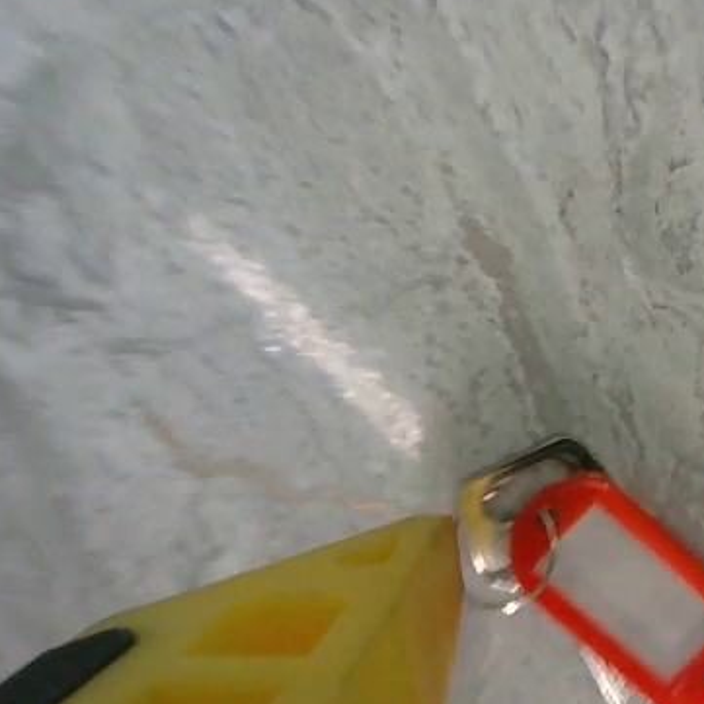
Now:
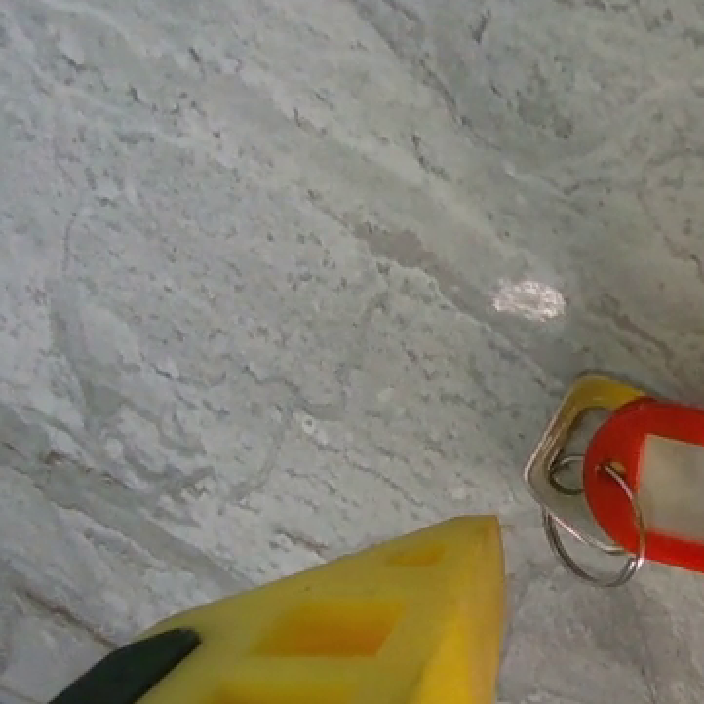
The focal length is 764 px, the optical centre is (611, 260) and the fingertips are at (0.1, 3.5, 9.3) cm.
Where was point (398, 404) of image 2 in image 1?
[381, 370]
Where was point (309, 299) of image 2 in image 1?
[370, 241]
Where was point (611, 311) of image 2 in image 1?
[622, 403]
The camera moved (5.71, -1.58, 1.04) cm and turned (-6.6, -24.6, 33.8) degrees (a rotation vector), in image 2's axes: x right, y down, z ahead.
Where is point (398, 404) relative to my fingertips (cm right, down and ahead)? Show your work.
In image 1: (381, 370)
Lens distortion: small
Without the rotation = (381, 370) rotated by (6.6, 24.6, -33.8) degrees = (771, 296)
Shift in x = 771 - 398 = 373 px
Pixels from centre = 771 - 611 = 160 px
Depth = (focal length * move right - pixels from centre * move ahead) / shift = (764 * 5.71 - 160 * 1.04) / 373 = (4362.44 - 166.4) / 373 = 4196.04 / 373 = 11.2 cm
Right of the camera = (x - centre x) * depth / focal length = (398 - 611) * 11.2 / 764 = -3.1 cm
Down from the camera = (y - centre y) * depth / focal length = (404 - 260) * 11.2 / 764 = 2.1 cm
Offset = (right, down, depth) - fingertips = (-3.1, 2.1, 11.2) - (0.1, 3.5, 9.3) = (-3.2, -1.4, 1.9) cm
Between the fingers? no
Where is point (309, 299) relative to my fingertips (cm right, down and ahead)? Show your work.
In image 1: (370, 241)
Lens distortion: small
Without the rotation = (370, 241) rotated by (6.6, 24.6, -33.8) degrees = (692, 198)
Shift in x = 692 - 309 = 383 px
Pixels from centre = 692 - 611 = 81 px
Depth = (focal length * move right - pixels from centre * move ahead) / shift = (764 * 5.71 - 81 * 1.04) / 383 = (4362.44 - 84.24) / 383 = 4278.2 / 383 = 11.2 cm
Right of the camera = (x - centre x) * depth / focal length = (309 - 611) * 11.2 / 764 = -4.4 cm
Down from the camera = (y - centre y) * depth / focal length = (299 - 260) * 11.2 / 764 = 0.6 cm
Offset = (right, down, depth) - fingertips = (-4.4, 0.6, 11.2) - (0.1, 3.5, 9.3) = (-4.5, -2.9, 1.9) cm
Between the fingers? no
